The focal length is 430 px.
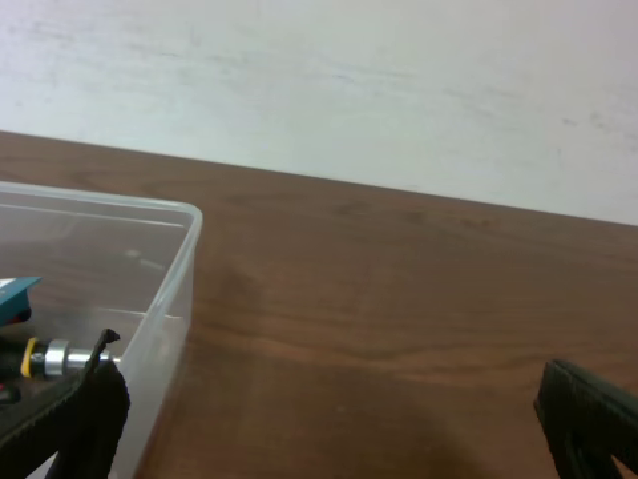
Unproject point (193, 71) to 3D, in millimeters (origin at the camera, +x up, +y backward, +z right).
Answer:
(211, -541, -157)

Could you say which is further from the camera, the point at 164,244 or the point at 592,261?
the point at 592,261

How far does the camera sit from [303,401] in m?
0.294

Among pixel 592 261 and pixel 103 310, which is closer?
pixel 103 310

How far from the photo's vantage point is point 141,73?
54.9cm

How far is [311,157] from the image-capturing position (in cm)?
58.8

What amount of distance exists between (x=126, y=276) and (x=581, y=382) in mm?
313

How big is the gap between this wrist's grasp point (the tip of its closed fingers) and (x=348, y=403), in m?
0.217

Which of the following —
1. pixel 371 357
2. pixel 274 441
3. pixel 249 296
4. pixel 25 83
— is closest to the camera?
pixel 274 441

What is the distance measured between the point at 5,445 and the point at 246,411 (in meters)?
0.235

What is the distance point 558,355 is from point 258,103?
1.436ft

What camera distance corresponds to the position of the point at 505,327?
0.386m

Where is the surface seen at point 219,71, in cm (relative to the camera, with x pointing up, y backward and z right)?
(20.9, -53.8, -12.3)

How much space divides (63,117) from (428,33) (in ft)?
1.609

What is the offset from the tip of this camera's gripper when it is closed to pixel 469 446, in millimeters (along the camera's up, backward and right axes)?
(-100, -182, 96)

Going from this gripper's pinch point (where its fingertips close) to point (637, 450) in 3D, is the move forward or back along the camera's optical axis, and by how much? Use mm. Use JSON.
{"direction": "back", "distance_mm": 29}

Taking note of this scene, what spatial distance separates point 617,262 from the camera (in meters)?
0.515

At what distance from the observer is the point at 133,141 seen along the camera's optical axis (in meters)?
0.597

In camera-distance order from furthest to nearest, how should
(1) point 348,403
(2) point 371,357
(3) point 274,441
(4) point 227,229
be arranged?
(4) point 227,229
(2) point 371,357
(1) point 348,403
(3) point 274,441

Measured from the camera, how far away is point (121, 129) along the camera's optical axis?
59.0 cm

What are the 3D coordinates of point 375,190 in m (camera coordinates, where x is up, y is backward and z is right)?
(0.069, -0.611, 0.080)

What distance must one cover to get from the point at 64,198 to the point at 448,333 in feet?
1.028

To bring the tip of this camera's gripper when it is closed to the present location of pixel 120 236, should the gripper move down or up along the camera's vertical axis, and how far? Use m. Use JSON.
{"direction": "up", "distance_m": 0.037}

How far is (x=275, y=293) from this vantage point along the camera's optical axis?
1.275ft

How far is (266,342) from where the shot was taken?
33.6 cm

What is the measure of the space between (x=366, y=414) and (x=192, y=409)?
11.5 centimetres

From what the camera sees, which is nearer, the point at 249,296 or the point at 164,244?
the point at 164,244
